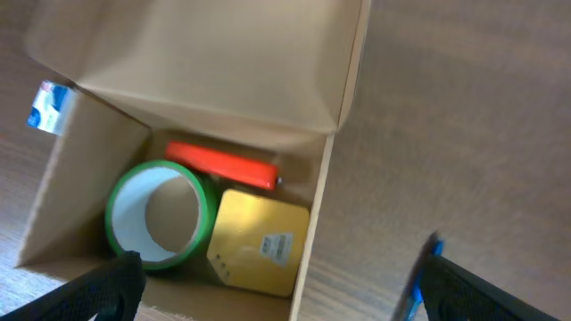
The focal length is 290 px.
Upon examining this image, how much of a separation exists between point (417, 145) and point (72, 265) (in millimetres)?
312

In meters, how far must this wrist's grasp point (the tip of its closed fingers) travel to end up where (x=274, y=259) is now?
0.165

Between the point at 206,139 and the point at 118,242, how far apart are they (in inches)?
4.75

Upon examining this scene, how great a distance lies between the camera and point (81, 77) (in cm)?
20.9

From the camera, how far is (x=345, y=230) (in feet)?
0.893

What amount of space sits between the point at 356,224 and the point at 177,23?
227mm

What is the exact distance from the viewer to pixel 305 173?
0.284m

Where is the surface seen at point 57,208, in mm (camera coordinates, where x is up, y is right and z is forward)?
(-36, -168, 213)

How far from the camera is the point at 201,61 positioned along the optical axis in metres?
0.207

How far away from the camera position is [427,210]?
269mm

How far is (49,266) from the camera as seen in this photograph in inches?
8.03

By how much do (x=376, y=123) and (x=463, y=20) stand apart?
14.5 centimetres

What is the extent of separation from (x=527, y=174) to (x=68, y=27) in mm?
393

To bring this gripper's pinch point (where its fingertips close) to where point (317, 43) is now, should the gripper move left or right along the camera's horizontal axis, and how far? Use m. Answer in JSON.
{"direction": "right", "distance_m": 0.024}

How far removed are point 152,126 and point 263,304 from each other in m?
0.203

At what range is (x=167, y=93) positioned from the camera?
20.5 centimetres

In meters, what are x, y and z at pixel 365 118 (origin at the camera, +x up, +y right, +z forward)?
(0.042, 0.083, 0.290)

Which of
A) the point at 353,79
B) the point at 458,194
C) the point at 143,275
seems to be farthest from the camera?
the point at 458,194

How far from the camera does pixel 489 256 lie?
0.842 feet

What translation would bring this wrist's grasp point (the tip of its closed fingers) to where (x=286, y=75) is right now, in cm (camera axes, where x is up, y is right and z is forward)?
(9.3, 0.3, 10.4)

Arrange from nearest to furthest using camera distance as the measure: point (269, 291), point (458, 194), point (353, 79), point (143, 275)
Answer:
point (143, 275) → point (353, 79) → point (269, 291) → point (458, 194)

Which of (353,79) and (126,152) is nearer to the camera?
(353,79)

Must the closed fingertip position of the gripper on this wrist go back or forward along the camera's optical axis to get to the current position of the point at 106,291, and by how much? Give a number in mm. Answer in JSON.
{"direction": "back", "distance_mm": 19}

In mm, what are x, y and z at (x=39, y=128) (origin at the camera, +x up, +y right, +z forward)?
(33, -260, 306)

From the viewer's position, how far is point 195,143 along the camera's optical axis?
0.298 meters

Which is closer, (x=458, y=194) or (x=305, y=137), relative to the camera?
(x=305, y=137)
